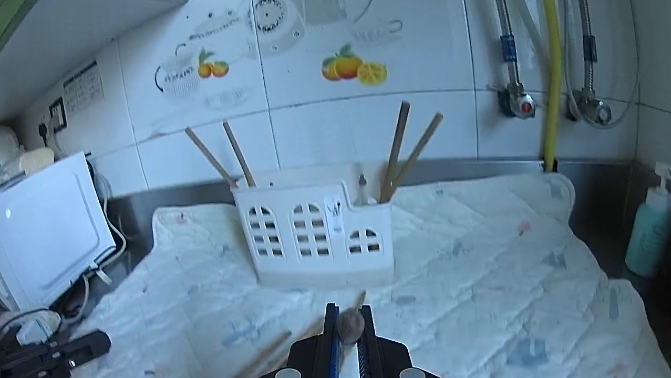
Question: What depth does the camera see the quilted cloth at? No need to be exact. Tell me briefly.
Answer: Roughly 337 millimetres from the viewpoint.

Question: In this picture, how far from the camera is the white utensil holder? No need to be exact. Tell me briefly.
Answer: Estimated at 384 millimetres.

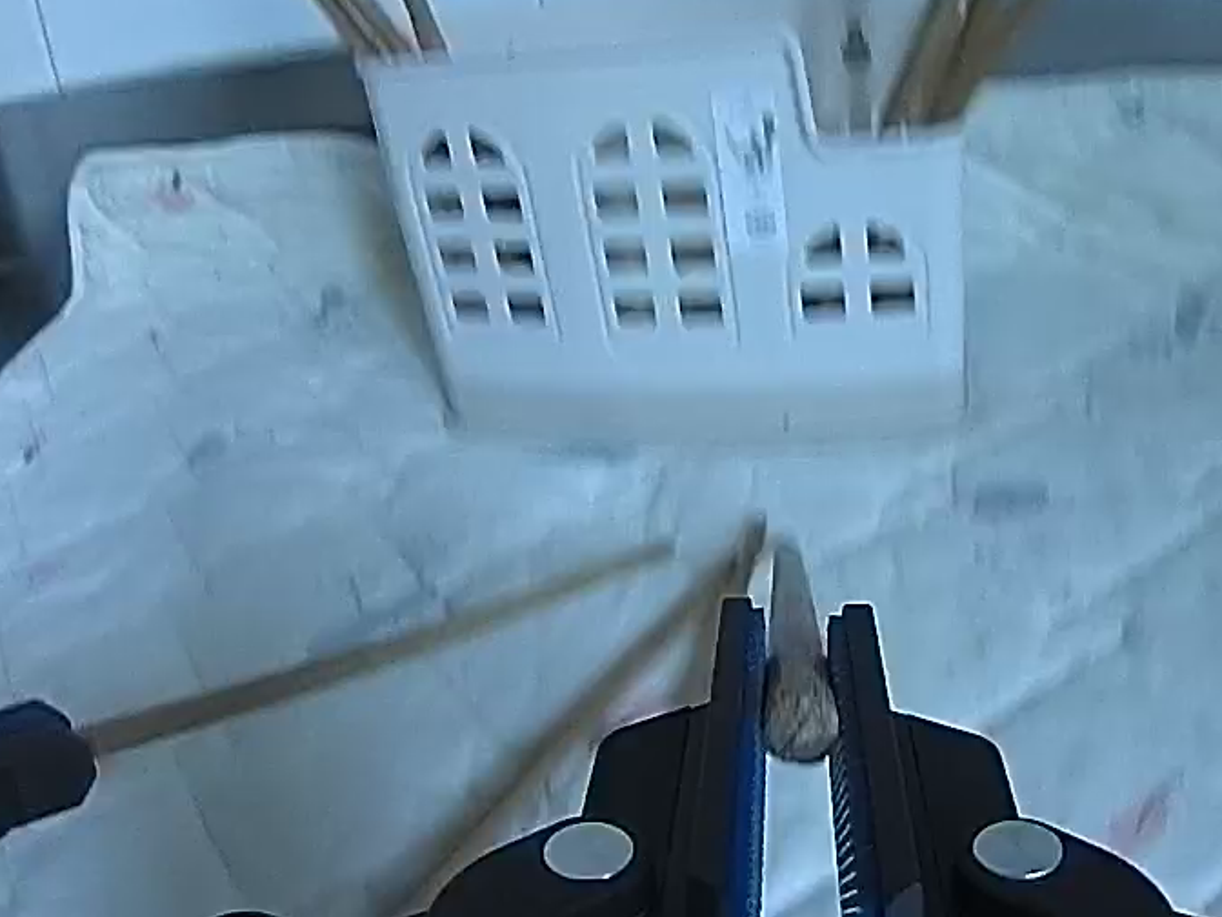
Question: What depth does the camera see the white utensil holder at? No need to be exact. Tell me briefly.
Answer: Roughly 351 millimetres from the viewpoint.

